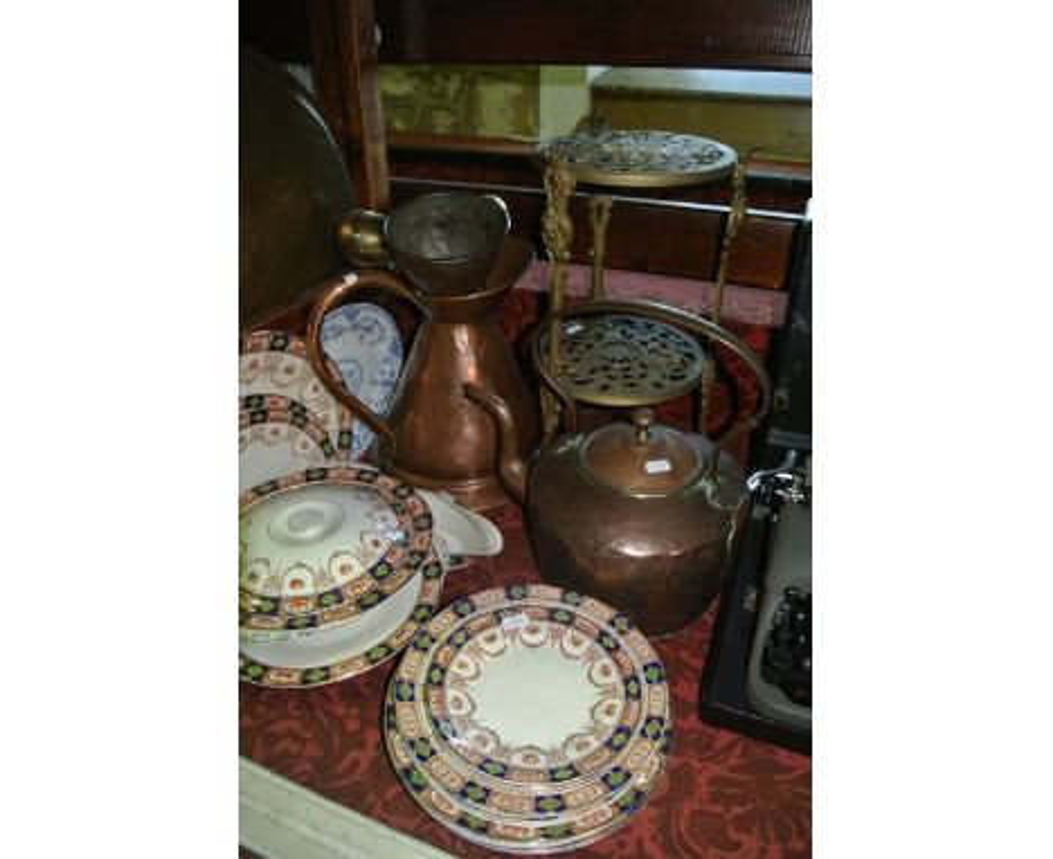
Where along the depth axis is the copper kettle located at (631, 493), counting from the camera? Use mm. 1068
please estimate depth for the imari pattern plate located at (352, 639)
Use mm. 1097
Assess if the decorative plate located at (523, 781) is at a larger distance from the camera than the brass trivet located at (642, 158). No
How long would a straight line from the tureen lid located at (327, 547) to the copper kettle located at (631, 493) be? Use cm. 28.1
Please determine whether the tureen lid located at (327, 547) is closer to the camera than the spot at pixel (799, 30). Yes
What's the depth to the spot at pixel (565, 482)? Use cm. 110.2
